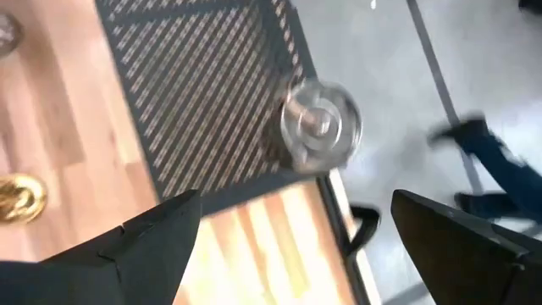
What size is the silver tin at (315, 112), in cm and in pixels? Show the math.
Actual span ≈ 8.1 cm
Opposite edges: (304, 81), (335, 167)
Apparent span = √((335 - 304)² + (167 - 81)²) = 91 px
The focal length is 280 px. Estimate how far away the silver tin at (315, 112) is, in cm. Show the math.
Depth = focal length · actual span / apparent span = 280 · 8.1 / 91 = 24.9 cm
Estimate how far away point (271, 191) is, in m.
0.310
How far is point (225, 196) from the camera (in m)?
0.297
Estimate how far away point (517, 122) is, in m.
1.711
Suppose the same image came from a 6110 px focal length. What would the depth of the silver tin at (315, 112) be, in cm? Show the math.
Depth = focal length · actual span / apparent span = 6110 · 8.1 / 91 = 543.9 cm
